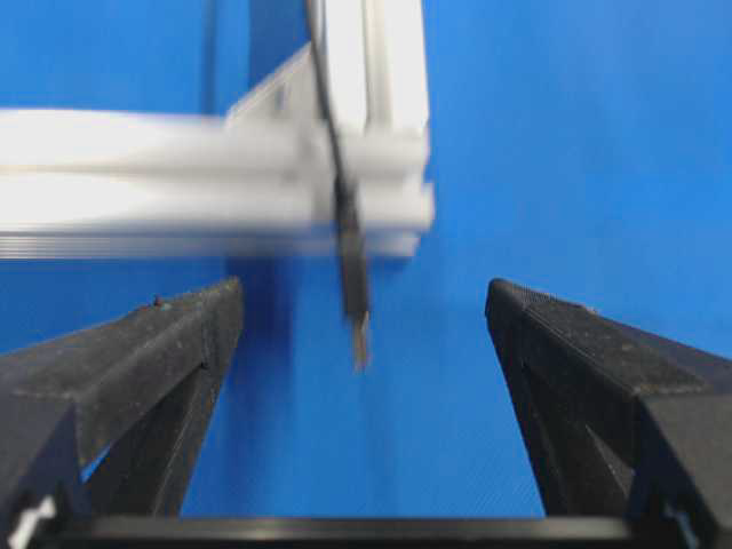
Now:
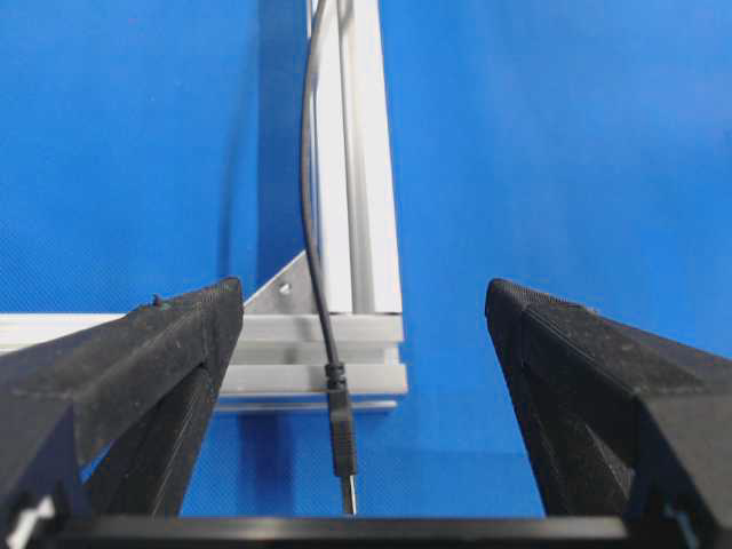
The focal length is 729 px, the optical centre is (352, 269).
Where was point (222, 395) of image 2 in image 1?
[205, 223]
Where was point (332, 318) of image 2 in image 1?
[340, 134]
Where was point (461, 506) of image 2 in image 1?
[496, 364]
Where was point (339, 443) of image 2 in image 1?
[351, 278]
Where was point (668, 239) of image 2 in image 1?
out of view
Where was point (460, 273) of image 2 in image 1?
[492, 98]
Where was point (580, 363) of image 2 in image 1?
on the gripper
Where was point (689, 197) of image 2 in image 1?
out of view
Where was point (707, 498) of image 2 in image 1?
on the gripper
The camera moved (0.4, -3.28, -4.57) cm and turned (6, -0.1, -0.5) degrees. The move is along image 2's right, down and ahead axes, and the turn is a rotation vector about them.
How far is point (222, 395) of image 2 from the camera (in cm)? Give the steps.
In image 1: (205, 223)
Lens distortion: small
With the camera's turn undone = (205, 223) rotated by (-6, 0.1, 0.5) degrees = (207, 298)
Disparity in y = 298 - 395 = -97 px
Pixels from centre = 298 - 269 = 29 px
Depth = (focal length · move down - pixels from centre · move ahead) / disparity = (729 · (-3.28) - 29 · (-4.57)) / (-97) = (-2391.12 - (-132.53)) / (-97) = -2258.59 / (-97) = 23.3 cm
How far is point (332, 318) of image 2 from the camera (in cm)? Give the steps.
In image 1: (340, 134)
Lens distortion: small
With the camera's turn undone = (340, 134) rotated by (-6, 0.1, 0.5) degrees = (342, 212)
Disparity in y = 212 - 318 = -106 px
Pixels from centre = 212 - 269 = -57 px
Depth = (focal length · move down - pixels from centre · move ahead) / disparity = (729 · (-3.28) - (-57) · (-4.57)) / (-106) = (-2391.12 - 260.49) / (-106) = -2651.61 / (-106) = 25.0 cm
